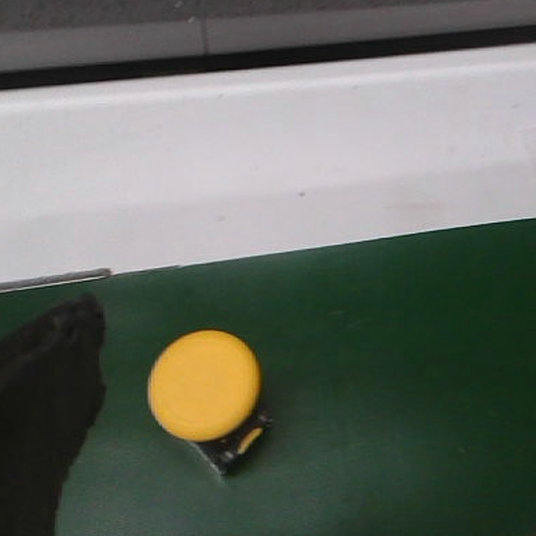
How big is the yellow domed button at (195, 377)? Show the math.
True size: about 3.9 cm
Endpoints: (166, 348), (241, 423)
Size in the image = sqrt((241 - 166)^2 + (423 - 348)^2) = 106 px
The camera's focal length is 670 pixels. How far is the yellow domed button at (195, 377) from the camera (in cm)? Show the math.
Distance = focal length * true size / size in the image = 670 * 3.9 / 106 = 24.7 cm
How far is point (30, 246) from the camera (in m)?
0.402
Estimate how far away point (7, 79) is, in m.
0.465
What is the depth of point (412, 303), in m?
0.332
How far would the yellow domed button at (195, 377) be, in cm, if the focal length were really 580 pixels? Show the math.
Distance = focal length * true size / size in the image = 580 * 3.9 / 106 = 21.3 cm
